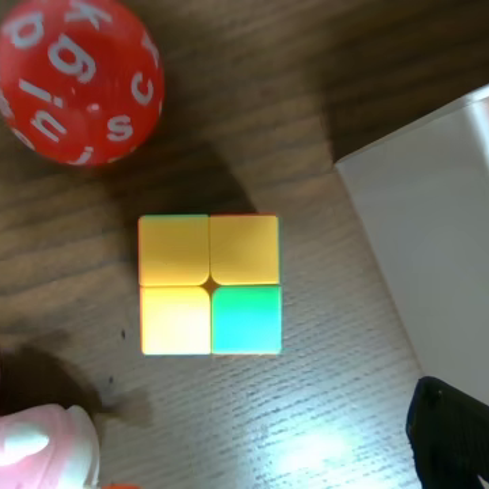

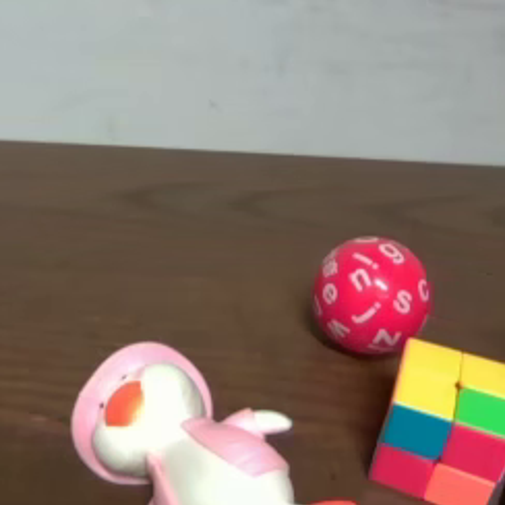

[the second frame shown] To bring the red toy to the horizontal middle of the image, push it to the left.
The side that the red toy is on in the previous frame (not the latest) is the left.
